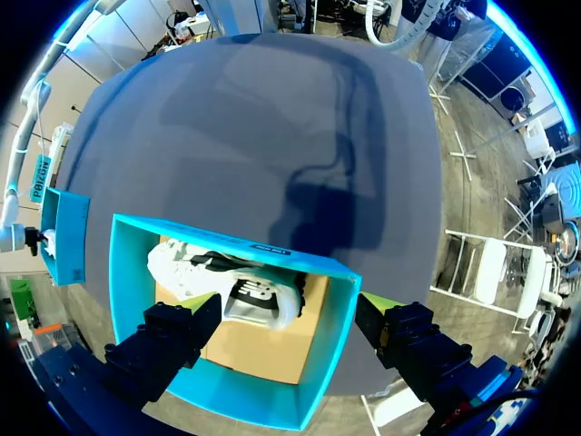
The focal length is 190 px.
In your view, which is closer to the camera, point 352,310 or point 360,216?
point 352,310

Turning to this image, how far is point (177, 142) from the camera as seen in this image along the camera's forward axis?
0.37 m

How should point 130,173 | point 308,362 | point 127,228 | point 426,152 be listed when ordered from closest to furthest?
point 127,228 < point 308,362 < point 426,152 < point 130,173

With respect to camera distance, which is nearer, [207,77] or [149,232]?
[149,232]

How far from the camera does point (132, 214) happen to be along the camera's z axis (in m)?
0.36

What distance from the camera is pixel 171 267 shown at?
26.0cm

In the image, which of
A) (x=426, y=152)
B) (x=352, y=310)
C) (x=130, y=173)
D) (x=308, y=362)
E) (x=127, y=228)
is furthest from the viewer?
(x=130, y=173)

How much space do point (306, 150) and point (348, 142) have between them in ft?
0.29

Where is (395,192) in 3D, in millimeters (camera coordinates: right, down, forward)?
(212, -61, 339)

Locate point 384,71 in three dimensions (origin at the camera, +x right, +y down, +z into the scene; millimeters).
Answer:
(270, -428, 366)

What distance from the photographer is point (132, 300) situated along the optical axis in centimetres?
25.8

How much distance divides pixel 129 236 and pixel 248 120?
0.33 metres

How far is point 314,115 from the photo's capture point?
0.36m

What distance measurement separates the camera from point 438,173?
1.110 feet

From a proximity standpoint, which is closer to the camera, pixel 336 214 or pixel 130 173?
pixel 336 214

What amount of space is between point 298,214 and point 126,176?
1.547ft

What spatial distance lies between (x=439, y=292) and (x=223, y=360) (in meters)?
1.38

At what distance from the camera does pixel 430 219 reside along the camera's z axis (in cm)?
33.1

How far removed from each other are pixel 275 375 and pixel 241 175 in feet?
1.38

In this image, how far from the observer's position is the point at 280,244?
0.34 m

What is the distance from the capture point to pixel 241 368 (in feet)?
1.03

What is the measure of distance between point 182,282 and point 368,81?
595 mm

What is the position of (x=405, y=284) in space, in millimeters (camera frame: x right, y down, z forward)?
(236, 126, 324)
